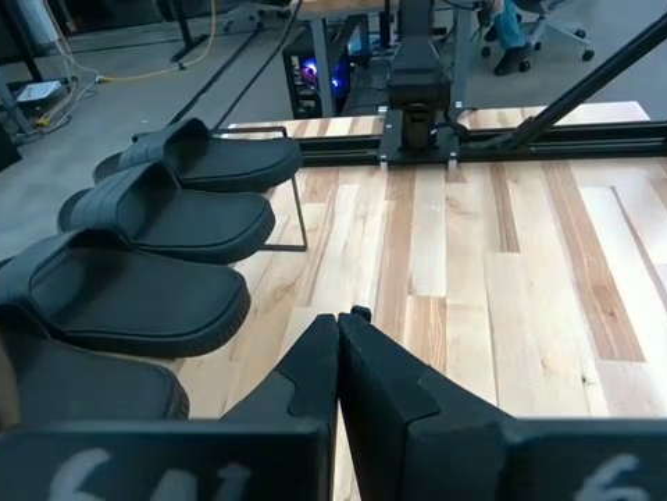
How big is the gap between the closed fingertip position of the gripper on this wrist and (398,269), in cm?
47.6

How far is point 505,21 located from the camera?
319.4cm

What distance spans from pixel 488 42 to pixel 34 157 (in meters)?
3.391

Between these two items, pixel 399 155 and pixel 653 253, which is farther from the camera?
pixel 399 155

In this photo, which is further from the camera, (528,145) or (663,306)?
(528,145)

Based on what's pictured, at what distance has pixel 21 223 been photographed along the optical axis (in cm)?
237.1

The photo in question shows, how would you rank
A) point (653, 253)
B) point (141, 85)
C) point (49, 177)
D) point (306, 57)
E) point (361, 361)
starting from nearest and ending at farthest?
point (361, 361)
point (653, 253)
point (306, 57)
point (49, 177)
point (141, 85)

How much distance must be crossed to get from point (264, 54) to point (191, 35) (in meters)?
1.165

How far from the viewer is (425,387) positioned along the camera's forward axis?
0.067m

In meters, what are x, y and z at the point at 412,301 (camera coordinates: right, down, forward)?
(0.091, 0.060, 0.536)

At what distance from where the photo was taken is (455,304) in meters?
0.525

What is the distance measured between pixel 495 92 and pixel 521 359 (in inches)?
108.45

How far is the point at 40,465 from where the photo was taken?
0.032 m

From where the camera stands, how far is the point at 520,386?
1.445 ft

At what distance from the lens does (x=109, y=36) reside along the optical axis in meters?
4.970

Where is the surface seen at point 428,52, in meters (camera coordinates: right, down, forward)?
(0.133, -0.279, 0.648)

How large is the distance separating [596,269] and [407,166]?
32.6 cm

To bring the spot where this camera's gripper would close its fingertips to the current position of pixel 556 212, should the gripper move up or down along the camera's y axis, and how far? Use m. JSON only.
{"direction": "up", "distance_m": 0.071}

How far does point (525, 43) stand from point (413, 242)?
3146mm

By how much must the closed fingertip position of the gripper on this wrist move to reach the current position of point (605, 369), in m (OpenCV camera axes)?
(0.256, 0.093, 0.335)

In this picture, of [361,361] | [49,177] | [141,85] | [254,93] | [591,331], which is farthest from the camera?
[141,85]

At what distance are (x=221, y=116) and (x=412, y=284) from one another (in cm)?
284.7

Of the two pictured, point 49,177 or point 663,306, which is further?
point 49,177

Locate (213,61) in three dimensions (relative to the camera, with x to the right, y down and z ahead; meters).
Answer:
(-1.099, -1.716, 4.029)

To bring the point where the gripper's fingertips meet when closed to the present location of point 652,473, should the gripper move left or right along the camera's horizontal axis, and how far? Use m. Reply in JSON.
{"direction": "right", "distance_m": 0.024}

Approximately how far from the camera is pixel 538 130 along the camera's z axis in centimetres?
69.6

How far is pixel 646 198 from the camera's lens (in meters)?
0.628
